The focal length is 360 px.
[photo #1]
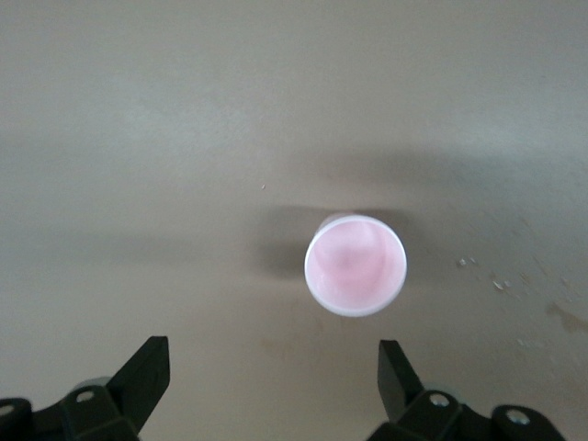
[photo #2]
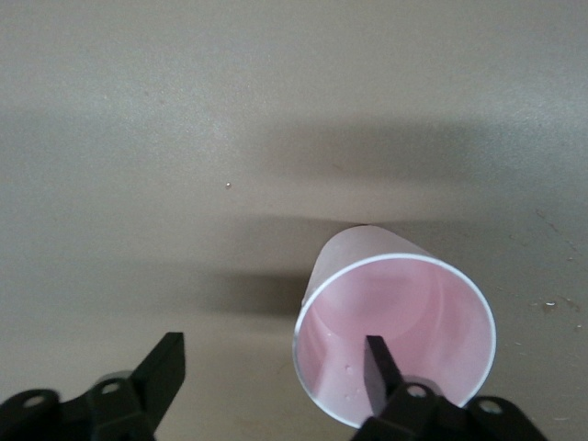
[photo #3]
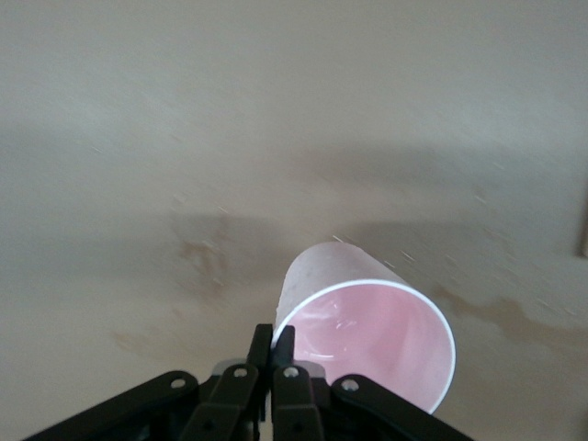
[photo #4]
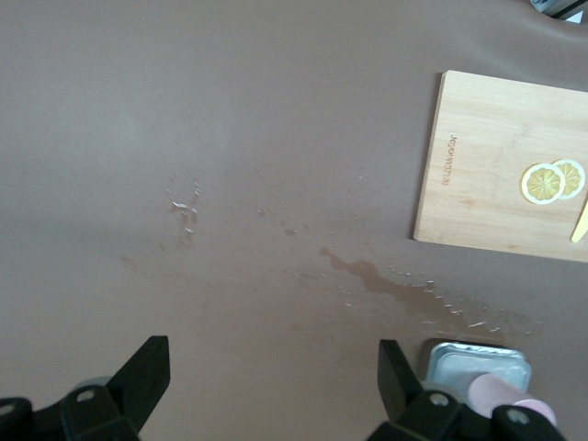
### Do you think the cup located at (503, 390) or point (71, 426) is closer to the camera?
point (71, 426)

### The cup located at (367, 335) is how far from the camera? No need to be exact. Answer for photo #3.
around 8 inches

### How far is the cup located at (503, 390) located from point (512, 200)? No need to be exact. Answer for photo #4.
around 10 inches

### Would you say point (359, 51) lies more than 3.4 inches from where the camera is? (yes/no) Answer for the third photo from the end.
yes

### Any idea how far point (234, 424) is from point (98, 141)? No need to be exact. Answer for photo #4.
around 18 inches

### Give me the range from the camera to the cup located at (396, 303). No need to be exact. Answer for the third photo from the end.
around 9 inches

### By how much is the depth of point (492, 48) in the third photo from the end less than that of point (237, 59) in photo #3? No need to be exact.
3 inches

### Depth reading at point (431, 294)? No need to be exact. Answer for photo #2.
around 8 inches

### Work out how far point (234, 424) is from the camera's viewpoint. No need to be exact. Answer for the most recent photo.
around 22 inches

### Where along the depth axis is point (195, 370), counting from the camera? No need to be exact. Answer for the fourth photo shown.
around 21 inches

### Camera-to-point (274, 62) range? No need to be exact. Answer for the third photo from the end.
around 7 inches

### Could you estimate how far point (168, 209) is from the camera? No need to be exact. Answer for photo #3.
around 11 inches

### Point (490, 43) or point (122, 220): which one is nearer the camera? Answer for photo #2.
point (490, 43)

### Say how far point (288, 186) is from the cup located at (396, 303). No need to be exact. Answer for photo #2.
around 4 inches

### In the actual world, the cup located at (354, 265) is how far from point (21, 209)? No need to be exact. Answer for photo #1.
around 13 inches

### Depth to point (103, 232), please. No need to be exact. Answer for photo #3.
around 12 inches

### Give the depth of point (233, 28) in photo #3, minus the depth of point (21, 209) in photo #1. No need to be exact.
-3 inches

